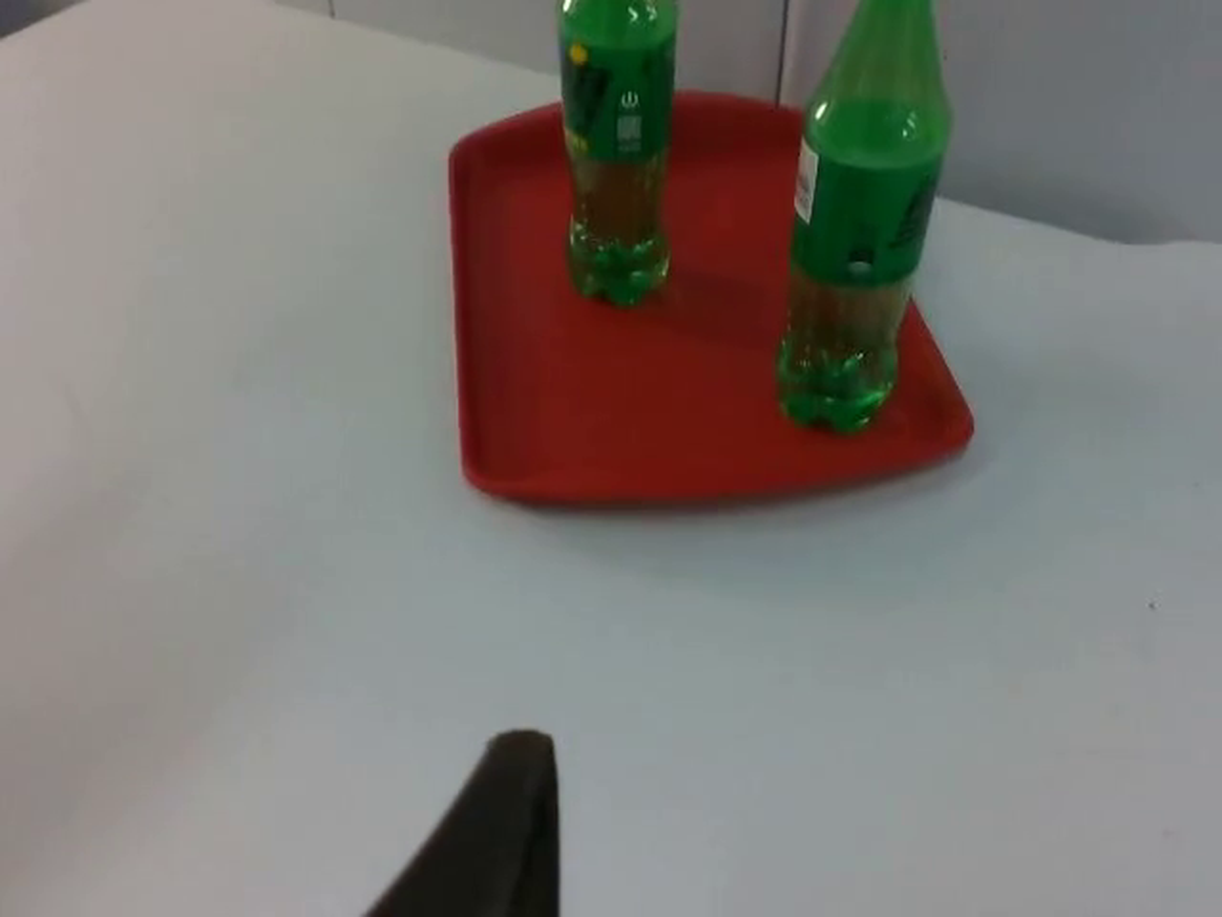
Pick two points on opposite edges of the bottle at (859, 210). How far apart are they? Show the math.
Physical size ≈ 5.9 cm
Edge pixels: (795, 196), (927, 225)
Apparent size = √((927 - 795)² + (225 - 196)²) = 135 px
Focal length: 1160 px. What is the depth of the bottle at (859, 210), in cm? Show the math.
Depth = focal length · physical size / apparent size = 1160 · 5.9 / 135 = 50.7 cm
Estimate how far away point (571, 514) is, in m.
0.560
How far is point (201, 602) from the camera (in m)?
0.529
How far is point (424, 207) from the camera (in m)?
0.765
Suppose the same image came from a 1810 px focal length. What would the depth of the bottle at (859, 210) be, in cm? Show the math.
Depth = focal length · physical size / apparent size = 1810 · 5.9 / 135 = 79.1 cm
